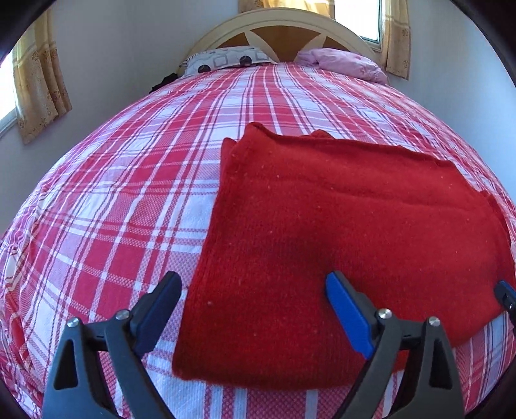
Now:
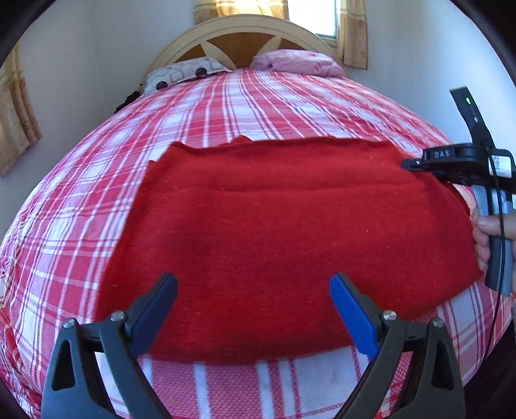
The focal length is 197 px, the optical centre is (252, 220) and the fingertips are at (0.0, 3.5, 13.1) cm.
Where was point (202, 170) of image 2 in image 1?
[300, 162]
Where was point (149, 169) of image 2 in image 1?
[232, 148]
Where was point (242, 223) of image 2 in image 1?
[363, 233]
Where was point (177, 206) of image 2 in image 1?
[286, 200]
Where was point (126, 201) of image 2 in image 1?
[191, 183]
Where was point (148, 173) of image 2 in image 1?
[234, 153]
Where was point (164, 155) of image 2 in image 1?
[244, 135]
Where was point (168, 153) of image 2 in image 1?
[248, 134]
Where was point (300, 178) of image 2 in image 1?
[397, 189]
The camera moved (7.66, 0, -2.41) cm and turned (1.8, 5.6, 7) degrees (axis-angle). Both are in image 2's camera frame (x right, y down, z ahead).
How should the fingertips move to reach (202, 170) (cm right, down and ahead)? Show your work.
Match in image 1: (300, 162)
Lens distortion: small
Without the rotation = (300, 162) rotated by (-1.8, -5.6, -7) degrees = (273, 165)
Shift in x = 273 - 202 = 71 px
Pixels from centre = 273 - 252 = 21 px
Depth = (focal length × move right - pixels from centre × move ahead) / shift = (197 × 7.66 - 21 × (-2.41)) / 71 = (1509.02 - (-50.61)) / 71 = 1559.63 / 71 = 22.0 cm
Right of the camera ≈ -5.8 cm
Down from the camera ≈ -5.8 cm
Offset = (right, down, depth) - fingertips = (-5.8, -5.8, 22.0) - (0.0, 3.5, 13.1) = (-5.8, -9.3, 8.9) cm
Between the fingers? no
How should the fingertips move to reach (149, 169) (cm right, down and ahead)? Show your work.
Match in image 1: (232, 148)
Lens distortion: too large to triangulate
Estimated depth ≈ 21.2 cm
Right of the camera ≈ -12.6 cm
Down from the camera ≈ -6.2 cm
Offset = (right, down, depth) - fingertips = (-12.6, -6.2, 21.2) - (0.0, 3.5, 13.1) = (-12.6, -9.7, 8.1) cm
Between the fingers? no
